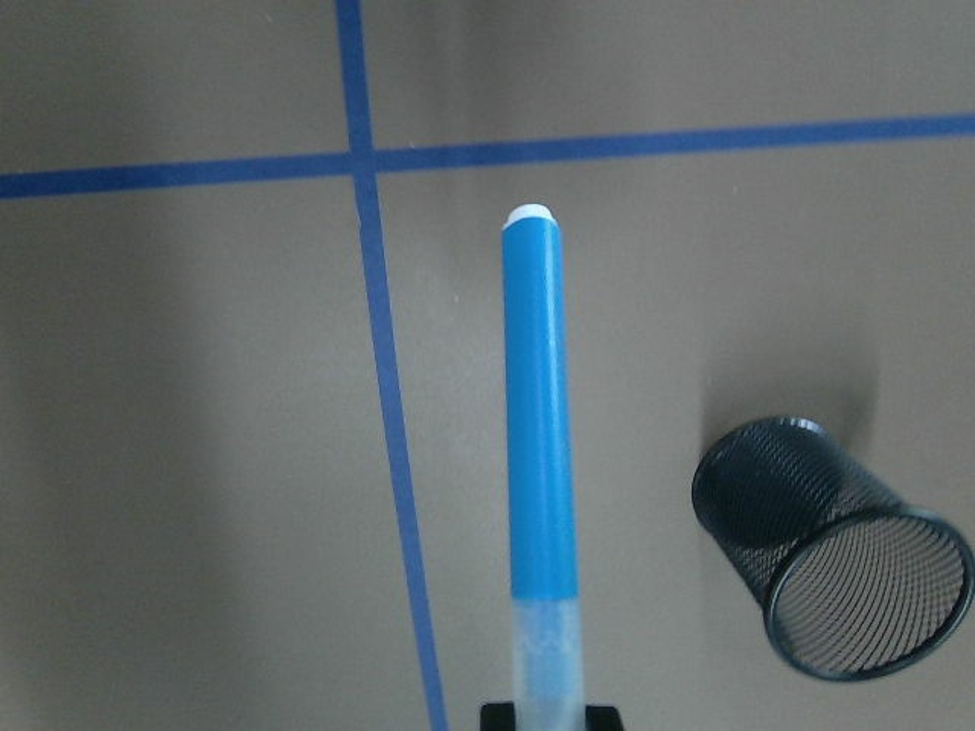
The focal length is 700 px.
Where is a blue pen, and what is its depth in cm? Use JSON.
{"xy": [550, 699], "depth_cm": 14.3}
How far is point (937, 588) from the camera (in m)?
0.318
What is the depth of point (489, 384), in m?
0.351
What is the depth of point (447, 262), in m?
0.328
